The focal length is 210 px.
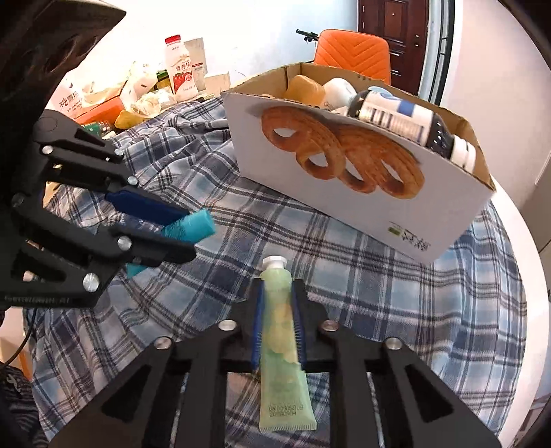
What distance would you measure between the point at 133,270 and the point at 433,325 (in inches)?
8.46

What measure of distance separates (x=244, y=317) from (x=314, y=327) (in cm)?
3.0

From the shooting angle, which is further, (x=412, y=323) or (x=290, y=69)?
(x=290, y=69)

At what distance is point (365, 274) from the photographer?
14.7 cm

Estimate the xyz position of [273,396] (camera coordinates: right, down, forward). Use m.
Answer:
(-0.001, 0.077, 0.072)

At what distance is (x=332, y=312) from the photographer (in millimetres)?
131

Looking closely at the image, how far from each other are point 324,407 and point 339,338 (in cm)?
7.4

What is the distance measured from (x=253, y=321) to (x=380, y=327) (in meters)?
0.10

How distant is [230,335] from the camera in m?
0.07

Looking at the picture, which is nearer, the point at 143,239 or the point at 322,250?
the point at 143,239

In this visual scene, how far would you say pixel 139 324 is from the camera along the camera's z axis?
12.1cm

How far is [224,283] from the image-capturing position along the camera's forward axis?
0.488 feet

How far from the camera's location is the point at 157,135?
26.1cm

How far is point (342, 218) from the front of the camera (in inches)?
6.74

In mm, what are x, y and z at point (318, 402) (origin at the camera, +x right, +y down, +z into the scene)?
(27, 109, 94)

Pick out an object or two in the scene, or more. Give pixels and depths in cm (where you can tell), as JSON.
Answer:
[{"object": "cardboard box", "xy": [414, 213], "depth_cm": 12.0}, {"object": "round white table", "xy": [539, 276]}, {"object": "pale green tube", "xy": [281, 331], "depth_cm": 9.9}, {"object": "milk bottle", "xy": [181, 70], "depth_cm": 38.5}, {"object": "teal tube", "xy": [189, 226], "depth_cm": 12.1}]

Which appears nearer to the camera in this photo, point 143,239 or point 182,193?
point 143,239

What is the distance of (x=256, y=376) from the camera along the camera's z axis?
0.352 ft
